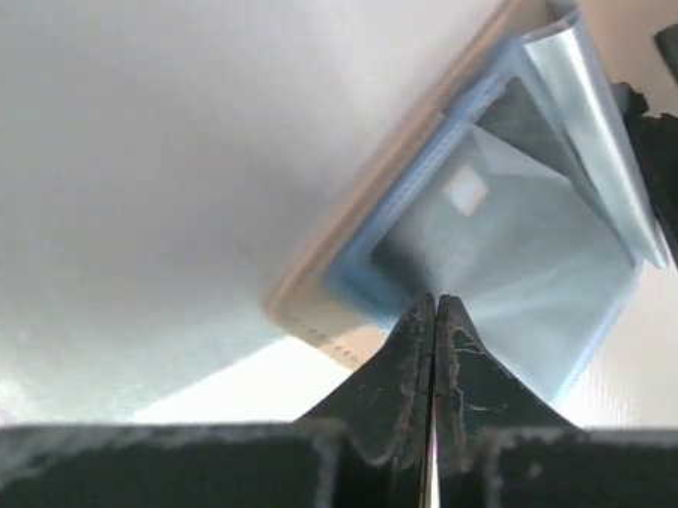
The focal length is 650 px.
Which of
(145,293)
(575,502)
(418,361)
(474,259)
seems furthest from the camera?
(474,259)

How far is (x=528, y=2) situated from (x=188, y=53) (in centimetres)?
8.0

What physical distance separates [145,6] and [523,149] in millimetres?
88

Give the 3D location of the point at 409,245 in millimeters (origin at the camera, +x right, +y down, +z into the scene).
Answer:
(16, -2, 145)

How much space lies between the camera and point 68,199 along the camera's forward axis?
0.113 m

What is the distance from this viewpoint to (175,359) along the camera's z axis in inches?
5.32

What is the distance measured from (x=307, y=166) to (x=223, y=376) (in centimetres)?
4.8

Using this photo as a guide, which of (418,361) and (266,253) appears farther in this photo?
(266,253)

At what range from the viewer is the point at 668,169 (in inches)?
6.85

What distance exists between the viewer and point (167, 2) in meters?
0.108

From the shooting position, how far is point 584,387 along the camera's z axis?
0.739 feet

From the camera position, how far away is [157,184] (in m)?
0.119

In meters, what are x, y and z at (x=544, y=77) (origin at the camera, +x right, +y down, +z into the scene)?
(0.049, -0.042, 0.146)

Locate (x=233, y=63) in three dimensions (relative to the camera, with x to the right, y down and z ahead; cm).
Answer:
(-1.8, -3.4, 11.7)

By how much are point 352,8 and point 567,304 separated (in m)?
0.102

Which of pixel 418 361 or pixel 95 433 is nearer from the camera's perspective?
pixel 95 433

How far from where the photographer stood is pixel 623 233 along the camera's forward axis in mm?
182

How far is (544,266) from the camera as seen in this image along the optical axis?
0.166 m

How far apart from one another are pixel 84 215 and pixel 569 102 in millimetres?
107

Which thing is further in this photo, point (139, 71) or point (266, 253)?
point (266, 253)

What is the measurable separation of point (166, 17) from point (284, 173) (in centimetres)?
3.6

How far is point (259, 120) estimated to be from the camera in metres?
0.124

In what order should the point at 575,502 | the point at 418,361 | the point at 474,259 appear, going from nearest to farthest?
the point at 575,502
the point at 418,361
the point at 474,259
